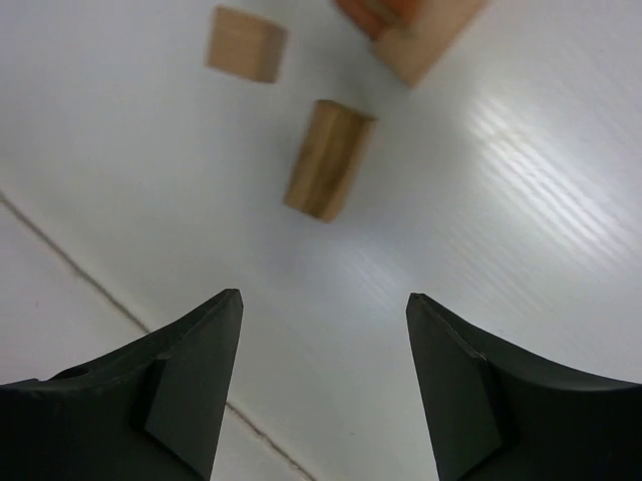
The small tan cube at <246, 42> sideways from the fingers: how far? Tell me briefly. 3.7 cm to the left, approximately.
How far off are the gripper fingertips from the tan block at <324, 172>? Tell me briefly. approx 8.4 cm
how far till the fingertips are even with the small tan cube at <246, 42>
Tell me briefly. About 12.5 cm along the axis.
